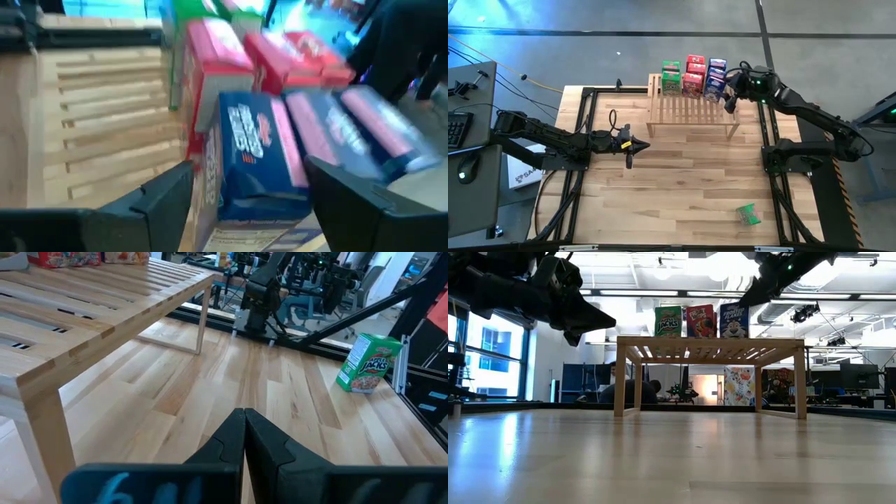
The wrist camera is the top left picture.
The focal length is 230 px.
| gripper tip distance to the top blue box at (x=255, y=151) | 0.8 centimeters |
